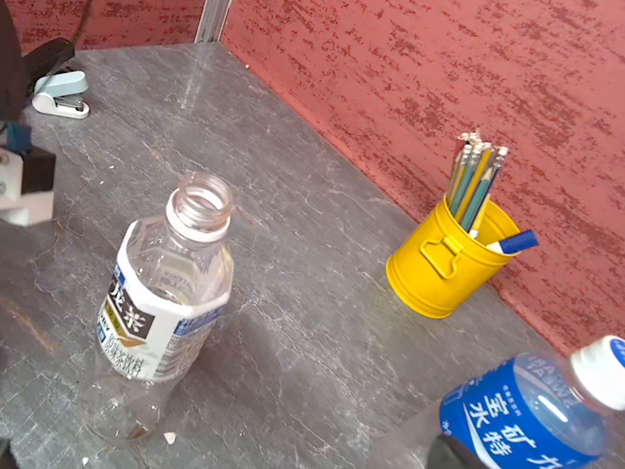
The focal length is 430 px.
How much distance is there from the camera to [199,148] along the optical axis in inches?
21.97

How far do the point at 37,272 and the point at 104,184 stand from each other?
0.432 feet

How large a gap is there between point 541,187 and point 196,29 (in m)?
0.633

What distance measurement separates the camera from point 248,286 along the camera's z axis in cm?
45.0

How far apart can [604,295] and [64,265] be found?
0.627 m

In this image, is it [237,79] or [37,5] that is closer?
[37,5]

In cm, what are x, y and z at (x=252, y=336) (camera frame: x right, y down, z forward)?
(-6.1, 9.1, 41.3)

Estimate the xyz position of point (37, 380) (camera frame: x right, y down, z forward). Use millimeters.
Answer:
(-208, 104, 290)

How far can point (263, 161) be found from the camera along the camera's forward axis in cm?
60.8

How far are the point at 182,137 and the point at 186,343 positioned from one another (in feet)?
1.312

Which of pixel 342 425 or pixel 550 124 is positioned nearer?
pixel 342 425

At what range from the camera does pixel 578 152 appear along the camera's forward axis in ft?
1.903

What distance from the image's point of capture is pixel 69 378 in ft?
0.995

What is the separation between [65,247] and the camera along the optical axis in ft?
1.210

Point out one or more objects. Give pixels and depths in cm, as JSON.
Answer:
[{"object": "uncapped bottle", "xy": [167, 302], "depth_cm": 19.6}]

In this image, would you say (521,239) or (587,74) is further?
(587,74)

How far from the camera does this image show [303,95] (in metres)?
0.767

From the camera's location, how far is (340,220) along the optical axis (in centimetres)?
60.2
